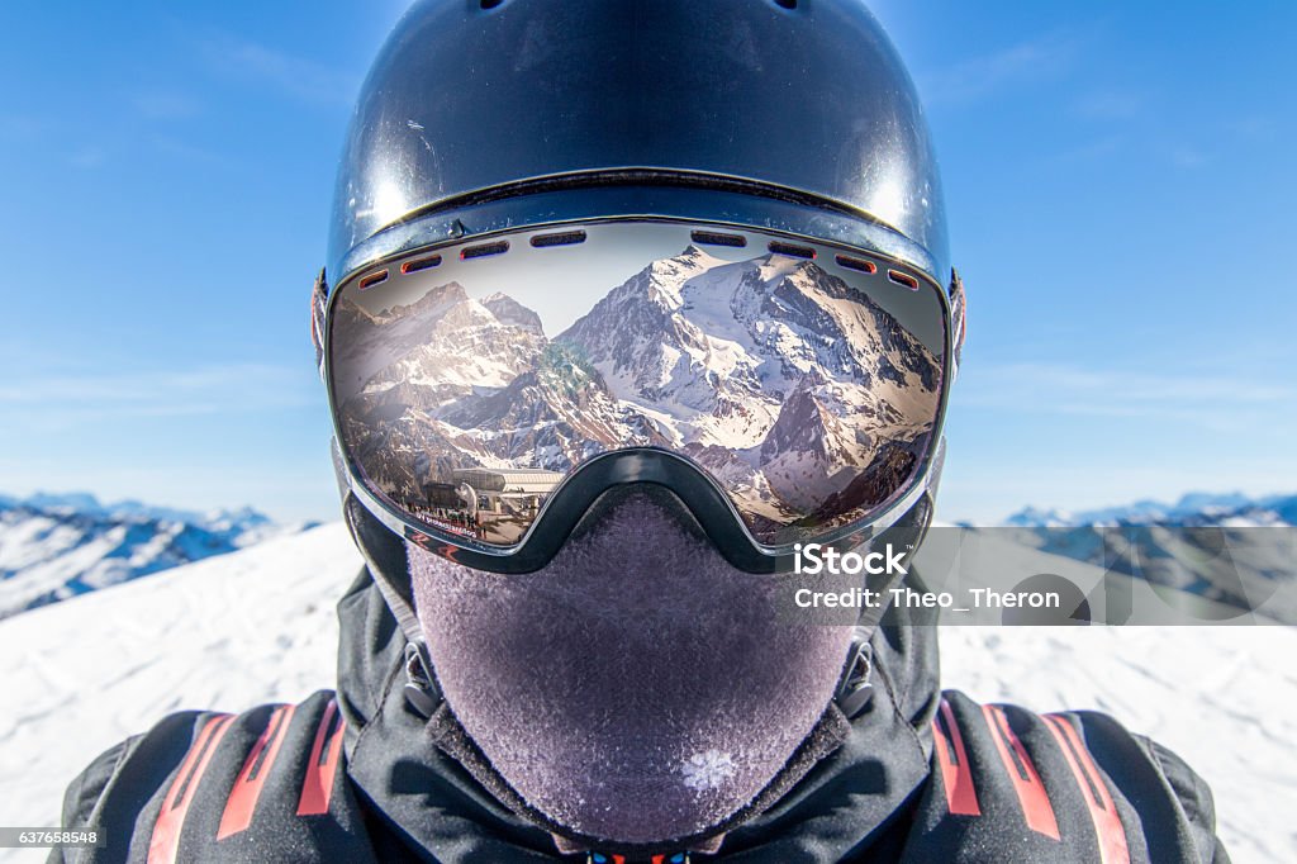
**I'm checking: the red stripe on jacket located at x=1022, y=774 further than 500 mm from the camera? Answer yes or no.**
No

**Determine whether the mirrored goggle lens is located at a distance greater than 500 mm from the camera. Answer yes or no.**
No

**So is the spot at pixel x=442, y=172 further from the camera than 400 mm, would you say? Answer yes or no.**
No

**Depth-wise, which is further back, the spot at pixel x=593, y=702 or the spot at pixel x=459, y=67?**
The spot at pixel x=459, y=67

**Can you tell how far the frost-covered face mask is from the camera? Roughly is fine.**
246 mm

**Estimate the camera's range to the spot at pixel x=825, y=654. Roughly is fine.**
271 mm

